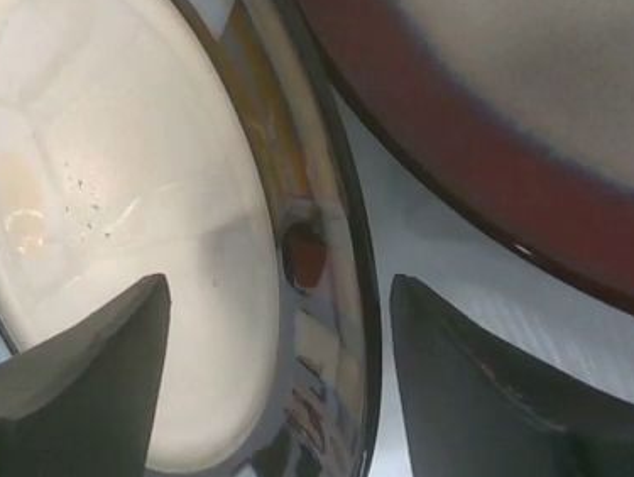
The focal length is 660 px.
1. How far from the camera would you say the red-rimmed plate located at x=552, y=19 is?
11.2 centimeters
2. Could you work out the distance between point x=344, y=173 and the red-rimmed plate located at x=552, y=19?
4.5 centimeters
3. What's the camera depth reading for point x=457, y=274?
15.7 centimeters
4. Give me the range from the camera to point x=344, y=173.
10.4 centimeters
